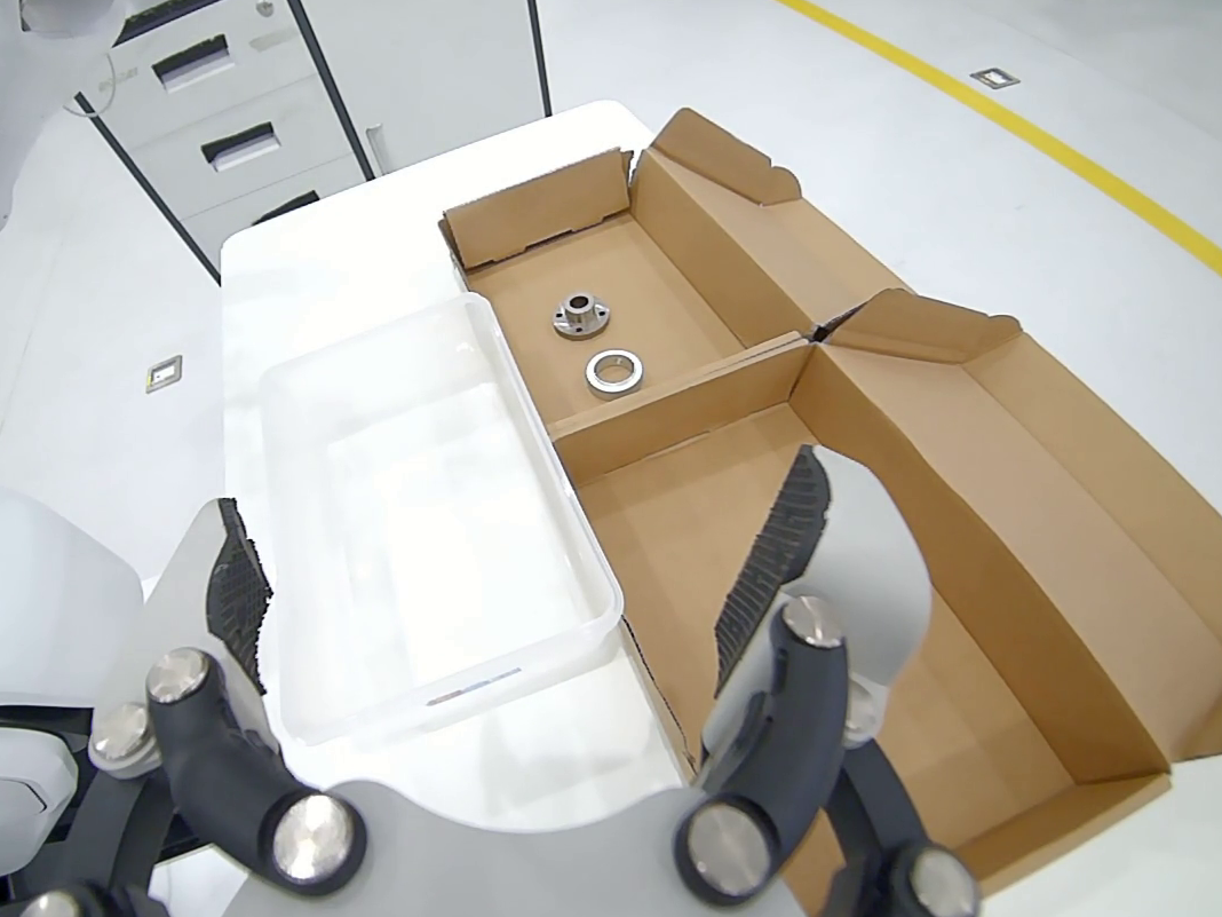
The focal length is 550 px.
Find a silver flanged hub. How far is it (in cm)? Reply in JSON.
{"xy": [582, 314], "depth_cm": 52.6}
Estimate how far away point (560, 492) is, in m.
0.34
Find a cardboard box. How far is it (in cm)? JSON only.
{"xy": [1107, 638], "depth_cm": 26.9}
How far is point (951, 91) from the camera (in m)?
1.76
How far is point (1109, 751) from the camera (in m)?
0.26
